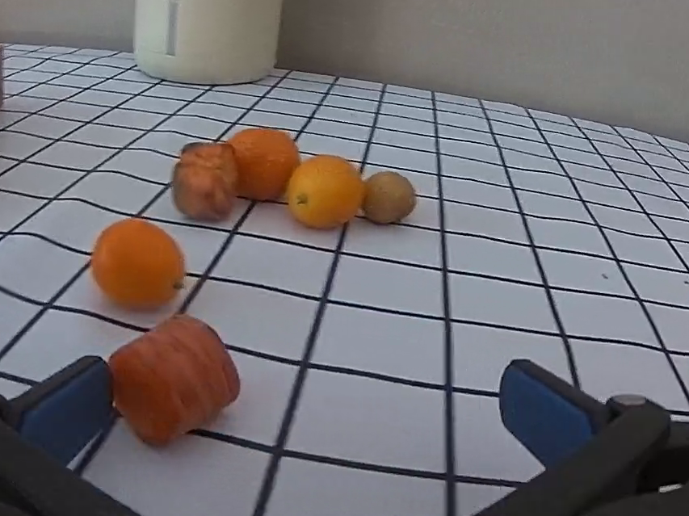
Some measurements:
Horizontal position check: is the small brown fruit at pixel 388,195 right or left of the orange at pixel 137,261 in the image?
right
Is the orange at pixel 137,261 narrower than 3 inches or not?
yes
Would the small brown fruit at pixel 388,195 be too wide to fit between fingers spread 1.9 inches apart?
no
